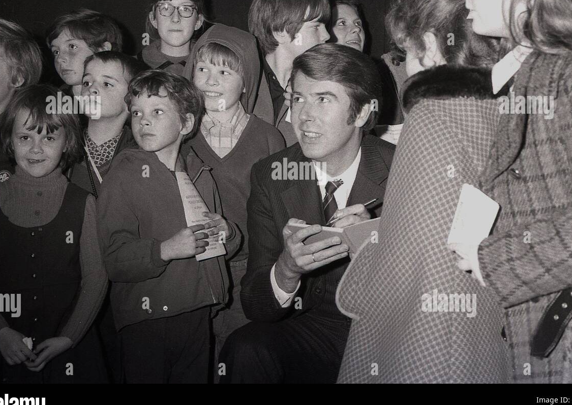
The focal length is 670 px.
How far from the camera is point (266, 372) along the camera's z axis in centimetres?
219

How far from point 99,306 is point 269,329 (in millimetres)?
669

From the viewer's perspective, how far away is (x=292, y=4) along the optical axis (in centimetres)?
260

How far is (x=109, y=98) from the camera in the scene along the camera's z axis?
256 cm

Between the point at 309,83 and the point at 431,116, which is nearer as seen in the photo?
the point at 431,116

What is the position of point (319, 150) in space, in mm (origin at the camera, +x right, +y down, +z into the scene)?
(112, -177, 2266)

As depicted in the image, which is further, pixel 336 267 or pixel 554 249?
pixel 336 267

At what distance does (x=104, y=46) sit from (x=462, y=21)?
4.99 ft

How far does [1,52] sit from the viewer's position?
263 cm

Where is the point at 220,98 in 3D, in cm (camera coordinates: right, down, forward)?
(-24, -39, 252)

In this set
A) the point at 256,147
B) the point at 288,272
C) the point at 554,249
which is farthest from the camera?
the point at 256,147

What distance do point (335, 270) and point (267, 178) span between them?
395mm

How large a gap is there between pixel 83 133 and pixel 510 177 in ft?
5.56

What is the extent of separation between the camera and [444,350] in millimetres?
1530

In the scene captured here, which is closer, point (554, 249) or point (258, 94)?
point (554, 249)

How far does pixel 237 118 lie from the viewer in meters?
2.54

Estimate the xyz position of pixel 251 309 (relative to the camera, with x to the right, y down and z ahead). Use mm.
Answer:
(-116, 360, 2247)

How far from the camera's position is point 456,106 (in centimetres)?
154

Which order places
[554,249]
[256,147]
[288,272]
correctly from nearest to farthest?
[554,249] → [288,272] → [256,147]

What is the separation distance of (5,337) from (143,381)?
0.52m

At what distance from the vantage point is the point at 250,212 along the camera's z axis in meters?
2.35

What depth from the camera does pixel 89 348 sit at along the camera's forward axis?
2479 mm

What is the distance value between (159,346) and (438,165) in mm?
1318
